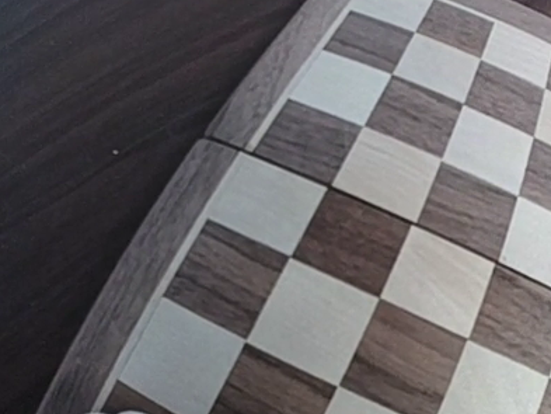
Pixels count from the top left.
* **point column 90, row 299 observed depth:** 17.3 centimeters.
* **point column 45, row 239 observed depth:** 18.7 centimeters.
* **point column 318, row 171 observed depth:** 16.2 centimeters.
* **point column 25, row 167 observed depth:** 20.6 centimeters.
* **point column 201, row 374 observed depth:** 13.4 centimeters.
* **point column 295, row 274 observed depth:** 14.6 centimeters.
